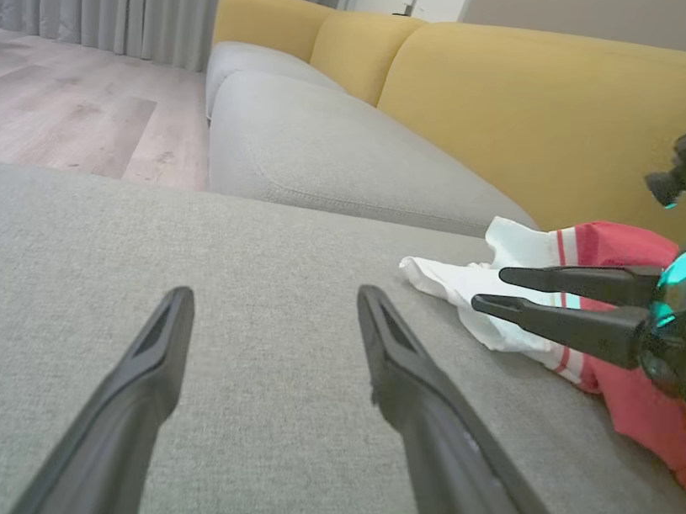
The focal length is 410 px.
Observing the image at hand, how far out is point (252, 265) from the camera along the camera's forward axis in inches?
11.28

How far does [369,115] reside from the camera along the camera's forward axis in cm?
119.4

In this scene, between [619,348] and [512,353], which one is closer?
[619,348]

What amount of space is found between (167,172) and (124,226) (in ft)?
3.754

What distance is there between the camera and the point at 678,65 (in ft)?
2.381

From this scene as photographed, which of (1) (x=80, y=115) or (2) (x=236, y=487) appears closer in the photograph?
(2) (x=236, y=487)

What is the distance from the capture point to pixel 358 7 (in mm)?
2879

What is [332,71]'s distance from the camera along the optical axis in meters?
2.143

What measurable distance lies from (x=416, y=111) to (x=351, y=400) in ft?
4.256

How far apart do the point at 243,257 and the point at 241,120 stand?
0.659 metres

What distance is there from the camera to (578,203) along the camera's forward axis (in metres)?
0.801

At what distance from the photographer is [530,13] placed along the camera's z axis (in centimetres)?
143.6

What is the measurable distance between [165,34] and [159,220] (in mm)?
3427

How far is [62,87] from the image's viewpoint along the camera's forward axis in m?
1.780

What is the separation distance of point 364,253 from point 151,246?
6.96 inches

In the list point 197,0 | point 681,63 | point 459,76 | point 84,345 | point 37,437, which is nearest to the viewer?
point 37,437

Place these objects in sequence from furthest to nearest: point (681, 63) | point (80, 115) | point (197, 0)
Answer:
point (197, 0)
point (80, 115)
point (681, 63)

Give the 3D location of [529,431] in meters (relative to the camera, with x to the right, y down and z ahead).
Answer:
(0.100, 0.095, 0.235)

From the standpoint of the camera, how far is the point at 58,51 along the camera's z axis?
245.2 cm

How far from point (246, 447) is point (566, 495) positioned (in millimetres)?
156

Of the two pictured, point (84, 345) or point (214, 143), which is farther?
point (214, 143)

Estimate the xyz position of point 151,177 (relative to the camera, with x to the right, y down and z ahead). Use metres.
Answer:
(-0.607, -0.254, 1.232)

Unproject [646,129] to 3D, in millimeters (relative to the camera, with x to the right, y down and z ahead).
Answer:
(478, -202, 726)
